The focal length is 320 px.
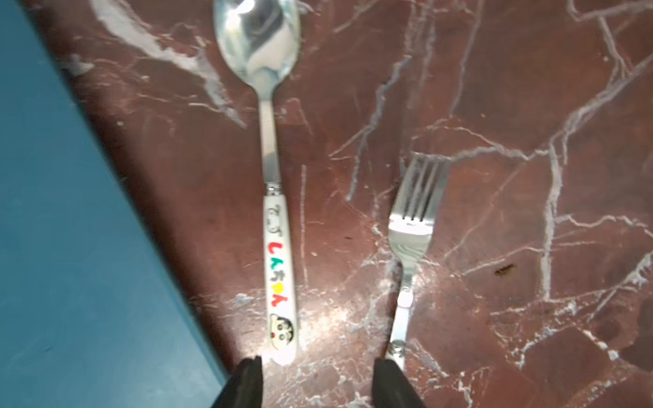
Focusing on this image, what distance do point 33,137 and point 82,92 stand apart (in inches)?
1.14

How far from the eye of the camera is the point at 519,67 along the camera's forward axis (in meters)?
0.164

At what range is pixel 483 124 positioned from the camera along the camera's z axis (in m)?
0.166

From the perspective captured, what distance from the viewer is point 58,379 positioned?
0.517 ft

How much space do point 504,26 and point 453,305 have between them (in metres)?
0.138

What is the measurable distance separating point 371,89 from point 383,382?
122 mm

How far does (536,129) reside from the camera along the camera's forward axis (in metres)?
0.169

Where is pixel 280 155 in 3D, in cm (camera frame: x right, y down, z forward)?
(-2.3, -2.3, 15.9)

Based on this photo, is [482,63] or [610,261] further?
[610,261]

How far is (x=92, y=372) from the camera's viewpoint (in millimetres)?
159

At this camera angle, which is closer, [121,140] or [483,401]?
[121,140]

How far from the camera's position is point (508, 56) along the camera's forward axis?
162mm

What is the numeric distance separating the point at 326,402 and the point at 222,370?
0.203 feet

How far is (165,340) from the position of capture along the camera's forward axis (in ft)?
0.531

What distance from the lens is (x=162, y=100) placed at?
0.150 m

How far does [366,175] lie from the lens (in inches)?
6.48

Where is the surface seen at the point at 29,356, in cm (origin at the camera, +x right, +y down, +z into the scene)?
(-14.8, 7.1, 15.5)

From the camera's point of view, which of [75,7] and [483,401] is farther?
[483,401]

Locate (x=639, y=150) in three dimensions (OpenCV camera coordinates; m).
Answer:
(0.169, -0.027, 0.176)

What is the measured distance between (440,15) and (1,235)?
234 millimetres

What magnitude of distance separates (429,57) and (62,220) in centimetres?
19.4
